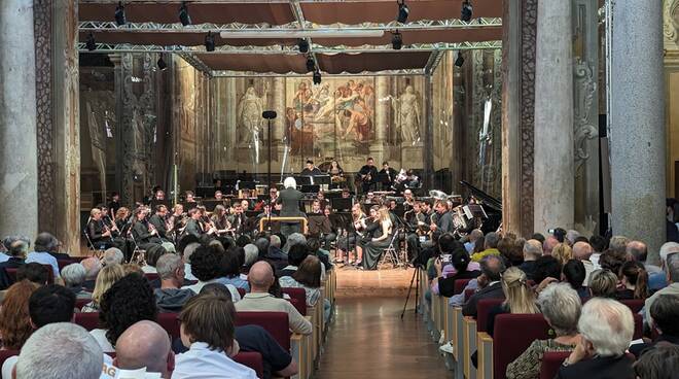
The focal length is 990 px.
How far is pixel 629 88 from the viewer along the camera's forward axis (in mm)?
9672

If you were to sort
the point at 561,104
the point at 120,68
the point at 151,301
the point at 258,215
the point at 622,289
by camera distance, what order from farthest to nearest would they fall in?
the point at 120,68 → the point at 258,215 → the point at 561,104 → the point at 622,289 → the point at 151,301

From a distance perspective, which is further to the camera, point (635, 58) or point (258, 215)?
point (258, 215)

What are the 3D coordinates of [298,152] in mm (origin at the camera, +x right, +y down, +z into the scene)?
(-1464, -1315, 35812)

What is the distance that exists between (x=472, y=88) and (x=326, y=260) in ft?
45.4

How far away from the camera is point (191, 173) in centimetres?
3188

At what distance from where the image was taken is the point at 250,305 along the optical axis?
6.41 metres

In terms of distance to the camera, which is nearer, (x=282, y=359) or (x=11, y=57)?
(x=282, y=359)

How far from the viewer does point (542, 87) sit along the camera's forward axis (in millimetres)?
13328

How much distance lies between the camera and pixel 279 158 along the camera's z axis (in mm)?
35969

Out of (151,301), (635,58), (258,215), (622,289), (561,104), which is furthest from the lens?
(258,215)

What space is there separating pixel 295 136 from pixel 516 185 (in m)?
22.5

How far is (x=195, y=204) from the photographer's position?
2248 centimetres

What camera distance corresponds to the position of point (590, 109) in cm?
1345

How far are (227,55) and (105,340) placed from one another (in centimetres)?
2495

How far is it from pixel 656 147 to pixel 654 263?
1.13 m

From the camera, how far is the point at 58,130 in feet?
47.2

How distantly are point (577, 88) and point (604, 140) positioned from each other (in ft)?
6.73

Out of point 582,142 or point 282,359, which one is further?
point 582,142

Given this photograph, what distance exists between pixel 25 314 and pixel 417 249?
43.4 feet

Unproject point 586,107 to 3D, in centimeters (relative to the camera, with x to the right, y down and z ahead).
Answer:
(335, -111, 1346)

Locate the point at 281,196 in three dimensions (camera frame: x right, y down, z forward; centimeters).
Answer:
(-115, 13, 1975)

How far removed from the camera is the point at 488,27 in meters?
21.9
